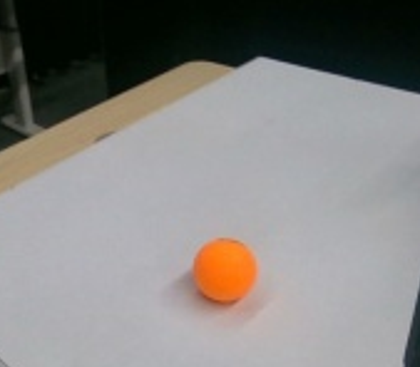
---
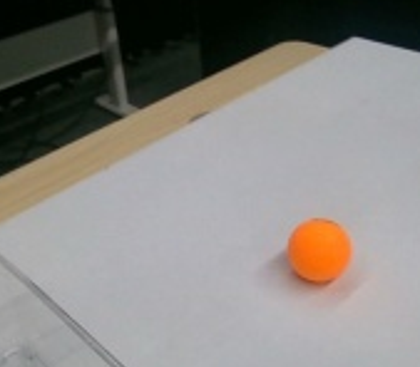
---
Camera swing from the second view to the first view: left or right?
Right
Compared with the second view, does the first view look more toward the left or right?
Right
